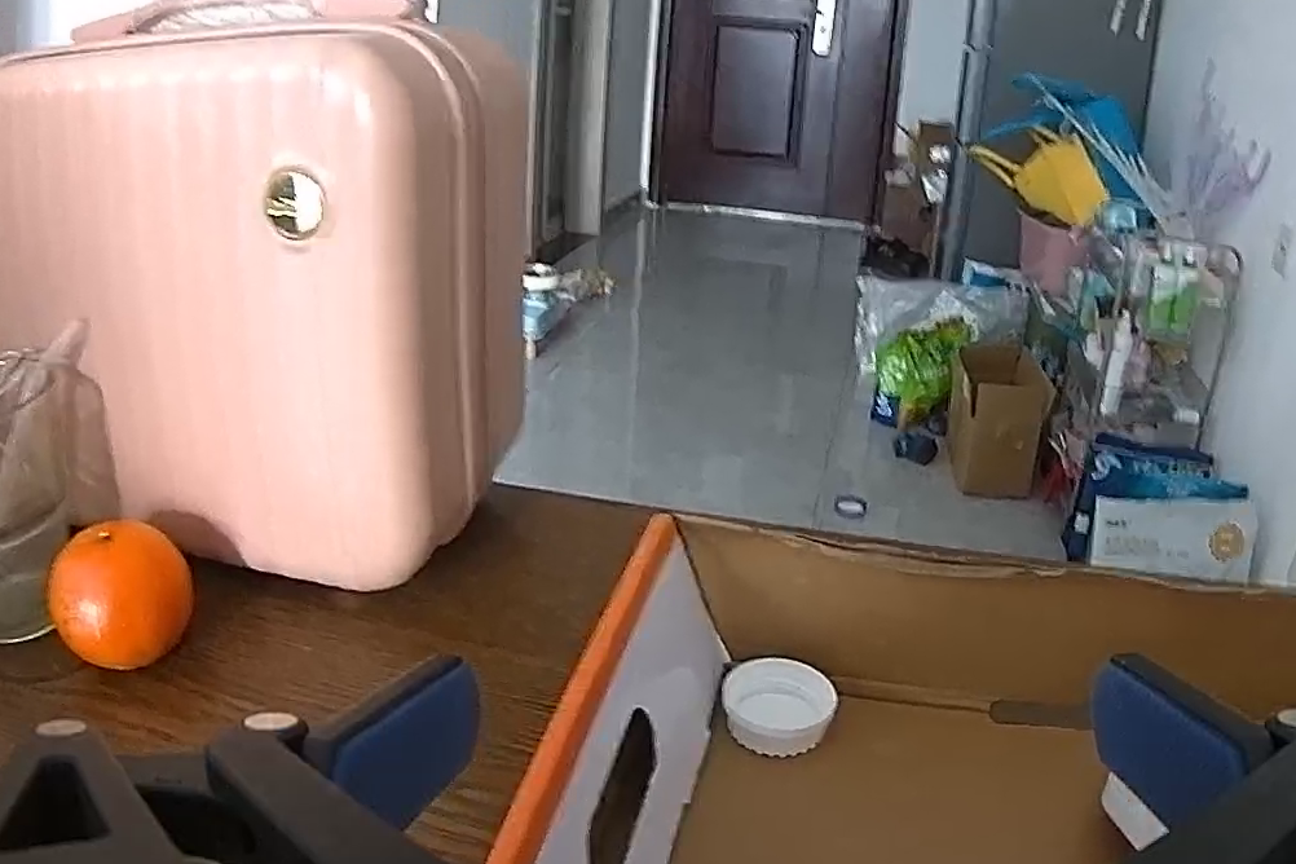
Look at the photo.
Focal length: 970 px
Measure the straight-line distance from the pink case at x=214, y=289 to the open cardboard box at x=1054, y=580.
The distance is about 34.0 centimeters.
What's the grasp width for the white cap?
Around 4.2 centimeters, I'd say.
Camera distance of the open cardboard box?
Approximately 34.6 centimeters.
Give me the depth of the white cap.
I'd estimate 34.4 centimeters.
How far is the pink case from where the picture was taken?
It's roughly 32.6 centimeters from the lens.
